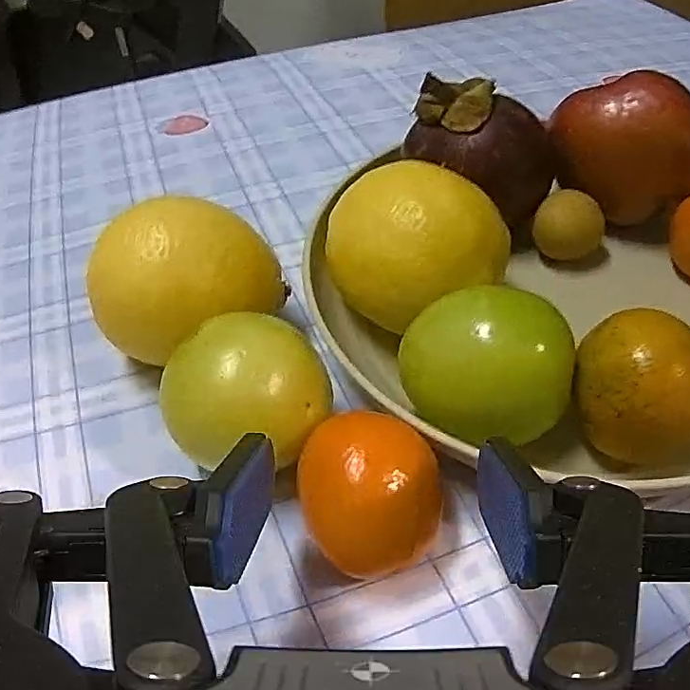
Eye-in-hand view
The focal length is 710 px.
If a box is put right beside the green fruit at (x=487, y=360) on its right-hand side in the picture, is it horizontally closer to the orange at (x=365, y=475) than the green fruit at (x=487, y=360) is?
(A) yes
(B) no
Answer:
B
Of the green fruit at (x=487, y=360) or the orange at (x=365, y=475), which would a right-moving sweep hit last?
(A) the green fruit
(B) the orange
Answer:
A
With y measured upward from the image's bottom edge, is the y of the orange at (x=365, y=475) less than the y of the green fruit at (x=487, y=360)?
(A) no
(B) yes
Answer:
B
